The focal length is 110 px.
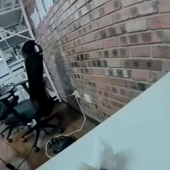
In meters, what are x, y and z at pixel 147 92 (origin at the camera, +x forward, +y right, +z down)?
(0.235, 0.141, 0.013)

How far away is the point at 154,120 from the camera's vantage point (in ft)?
0.50

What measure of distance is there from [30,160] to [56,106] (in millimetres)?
1147

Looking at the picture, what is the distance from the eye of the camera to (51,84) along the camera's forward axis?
218.1cm

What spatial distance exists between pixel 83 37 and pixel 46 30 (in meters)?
0.76

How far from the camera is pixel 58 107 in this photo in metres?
2.06

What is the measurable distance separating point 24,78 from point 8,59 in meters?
0.44

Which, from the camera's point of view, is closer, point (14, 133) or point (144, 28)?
point (144, 28)

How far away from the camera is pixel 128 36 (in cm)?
53.0

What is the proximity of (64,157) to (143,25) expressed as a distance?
1.822ft

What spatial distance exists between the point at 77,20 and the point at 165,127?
2.891 feet

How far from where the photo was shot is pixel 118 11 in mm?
515

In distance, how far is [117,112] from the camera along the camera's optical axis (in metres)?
0.20

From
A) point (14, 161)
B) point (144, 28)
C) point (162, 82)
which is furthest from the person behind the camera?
point (14, 161)

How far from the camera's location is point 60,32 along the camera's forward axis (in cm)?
110.2

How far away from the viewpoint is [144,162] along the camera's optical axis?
0.10 m

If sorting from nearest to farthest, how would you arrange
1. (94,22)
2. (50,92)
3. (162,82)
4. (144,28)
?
(162,82) → (144,28) → (94,22) → (50,92)

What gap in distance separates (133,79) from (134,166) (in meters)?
0.56

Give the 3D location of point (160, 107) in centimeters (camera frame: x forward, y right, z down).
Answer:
(17.6, 13.8, 3.6)

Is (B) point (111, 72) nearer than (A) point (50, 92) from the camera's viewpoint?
Yes

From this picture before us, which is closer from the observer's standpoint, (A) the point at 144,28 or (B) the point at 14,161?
(A) the point at 144,28

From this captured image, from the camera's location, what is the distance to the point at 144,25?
0.44m

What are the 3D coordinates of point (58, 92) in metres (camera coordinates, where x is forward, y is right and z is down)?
(2.170, -0.513, 0.127)
